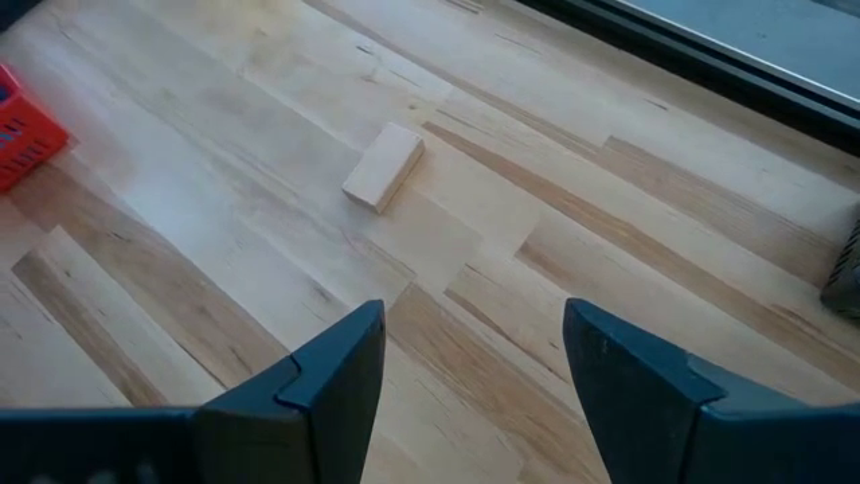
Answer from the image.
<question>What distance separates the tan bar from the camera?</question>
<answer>about 30.0 cm</answer>
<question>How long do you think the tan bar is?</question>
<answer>about 6.2 cm</answer>
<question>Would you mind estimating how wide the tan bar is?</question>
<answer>about 3.4 cm</answer>
